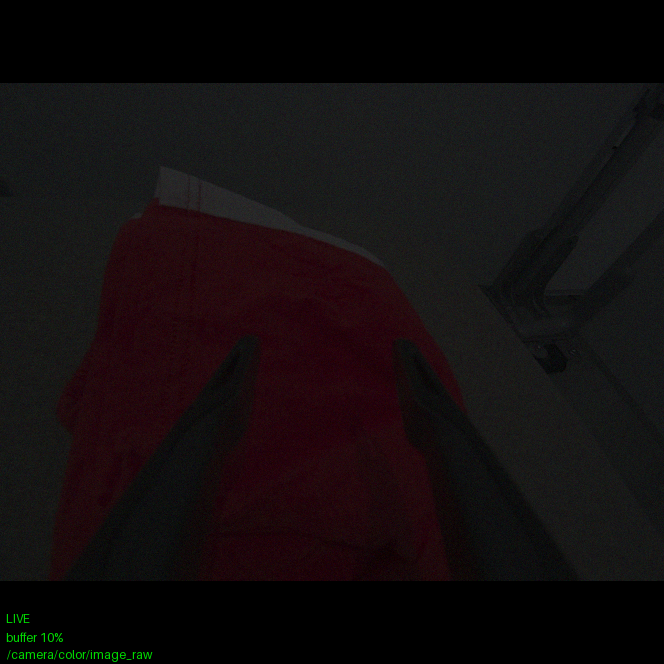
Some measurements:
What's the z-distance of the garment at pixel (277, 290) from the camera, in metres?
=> 0.142 meters or so.
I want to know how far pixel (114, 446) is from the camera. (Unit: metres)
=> Roughly 0.093 meters from the viewpoint.
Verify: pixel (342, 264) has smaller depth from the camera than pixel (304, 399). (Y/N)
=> N
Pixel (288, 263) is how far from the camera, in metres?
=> The camera is 0.154 meters from pixel (288, 263).
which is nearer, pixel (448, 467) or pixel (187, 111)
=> The closer one is pixel (448, 467).
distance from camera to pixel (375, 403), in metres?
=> 0.136 meters from the camera.
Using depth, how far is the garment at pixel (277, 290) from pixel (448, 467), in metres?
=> roughly 0.098 meters
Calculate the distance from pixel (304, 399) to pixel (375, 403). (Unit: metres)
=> Roughly 0.030 meters.
